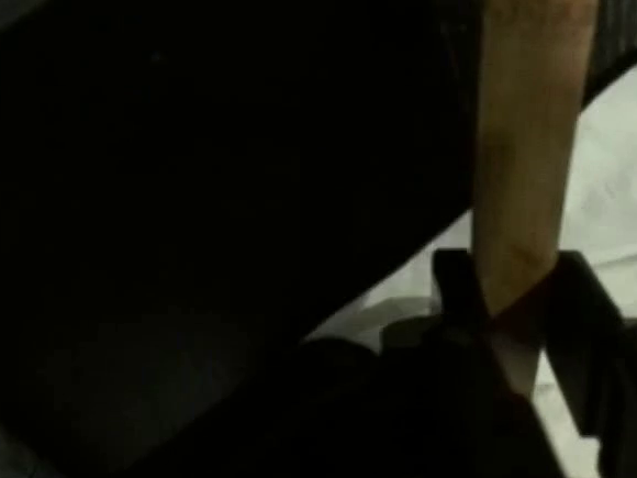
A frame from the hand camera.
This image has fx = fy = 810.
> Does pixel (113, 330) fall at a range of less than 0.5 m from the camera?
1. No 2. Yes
2.
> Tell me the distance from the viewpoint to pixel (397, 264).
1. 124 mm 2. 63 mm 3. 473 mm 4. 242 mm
4.
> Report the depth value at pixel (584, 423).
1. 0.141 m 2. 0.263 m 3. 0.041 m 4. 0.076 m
1.
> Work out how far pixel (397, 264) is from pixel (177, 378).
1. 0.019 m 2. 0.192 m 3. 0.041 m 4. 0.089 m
4.
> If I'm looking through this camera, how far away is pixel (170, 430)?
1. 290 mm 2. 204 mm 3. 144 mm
1.
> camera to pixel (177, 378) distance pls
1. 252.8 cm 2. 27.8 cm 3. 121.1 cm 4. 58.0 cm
2.
